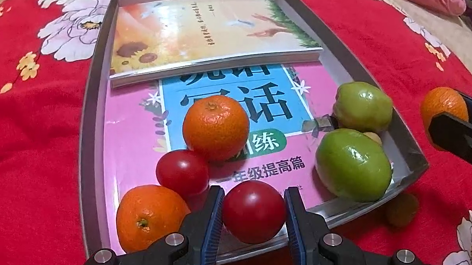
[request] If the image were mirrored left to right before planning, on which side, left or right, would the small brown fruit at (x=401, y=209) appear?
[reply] left
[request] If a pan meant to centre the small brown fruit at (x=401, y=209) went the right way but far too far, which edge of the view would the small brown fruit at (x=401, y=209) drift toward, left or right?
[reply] left
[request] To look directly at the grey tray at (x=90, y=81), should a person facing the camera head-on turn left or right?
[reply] right
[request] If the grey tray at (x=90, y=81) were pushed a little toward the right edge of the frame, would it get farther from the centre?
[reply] no
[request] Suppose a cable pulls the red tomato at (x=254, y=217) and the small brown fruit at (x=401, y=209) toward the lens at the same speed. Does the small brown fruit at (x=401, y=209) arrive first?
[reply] no
